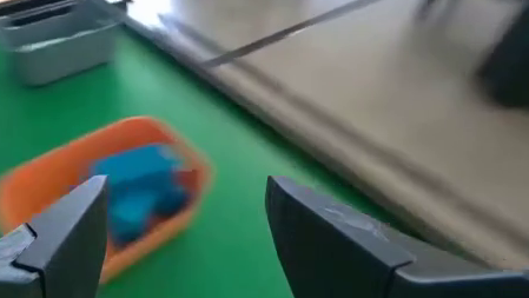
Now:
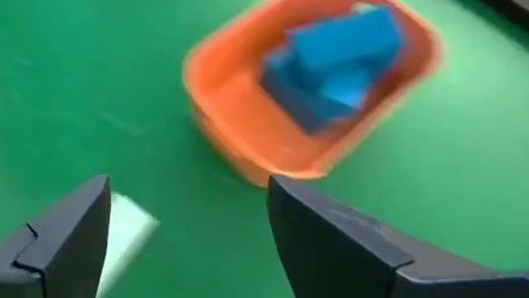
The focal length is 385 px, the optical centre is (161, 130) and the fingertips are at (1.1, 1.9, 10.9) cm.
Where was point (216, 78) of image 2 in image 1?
[25, 203]
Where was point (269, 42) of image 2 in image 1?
[75, 173]
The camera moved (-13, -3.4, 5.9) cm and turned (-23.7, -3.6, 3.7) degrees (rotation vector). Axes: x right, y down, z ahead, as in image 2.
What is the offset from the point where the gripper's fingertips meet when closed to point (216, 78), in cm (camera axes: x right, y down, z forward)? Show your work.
Same point in image 1: (25, 203)
Lens distortion: small
Without the rotation = (25, 203) rotated by (23.7, 3.6, -3.7) degrees = (51, 49)
Disparity in x = 51 - 216 = -165 px
Pixels from centre = 51 - 161 = -110 px
Depth = (focal length × move right - pixels from centre × move ahead) / disparity = (385 × (-13) - (-110) × 5.9) / (-165) = (-5005 - (-649)) / (-165) = -4356 / (-165) = 26.4 cm
Right of the camera = (x - centre x) × depth / focal length = (216 - 161) × 26.4 / 385 = 3.8 cm
Down from the camera = (y - centre y) × depth / focal length = (78 - 130) × 26.4 / 385 = -3.6 cm
Offset = (right, down, depth) - fingertips = (3.8, -3.6, 26.4) - (1.1, 1.9, 10.9) = (2.7, -5.5, 15.5) cm
Between the fingers? no
